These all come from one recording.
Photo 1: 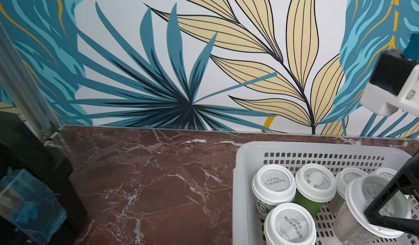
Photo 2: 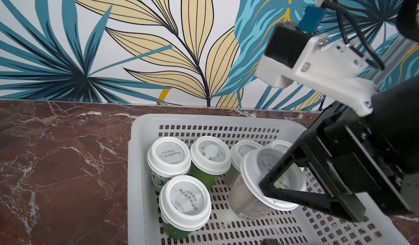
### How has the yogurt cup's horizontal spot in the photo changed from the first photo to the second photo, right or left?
left

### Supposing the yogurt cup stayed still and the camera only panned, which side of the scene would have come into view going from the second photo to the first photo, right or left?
left

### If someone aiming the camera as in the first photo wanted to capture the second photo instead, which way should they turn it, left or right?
right

